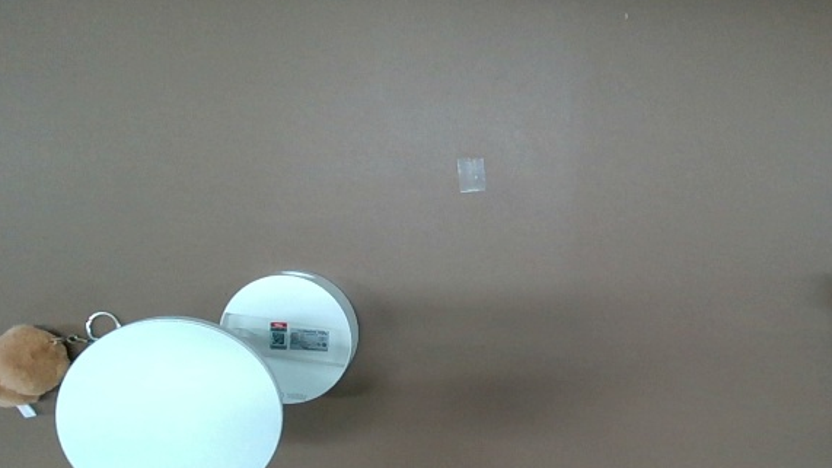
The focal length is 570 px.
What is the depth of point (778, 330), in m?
0.548
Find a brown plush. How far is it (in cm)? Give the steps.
Pixel: (31, 352)
Opposite edges: (33, 327), (33, 401)
Size in pixels = 401 - 327 = 74 px
Actual size ≈ 6.8 cm
Distance from the camera = focal length · actual size / size in pixels = 570 · 6.8 / 74 = 52.4 cm
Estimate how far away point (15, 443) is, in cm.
54.1
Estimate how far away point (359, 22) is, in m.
0.489
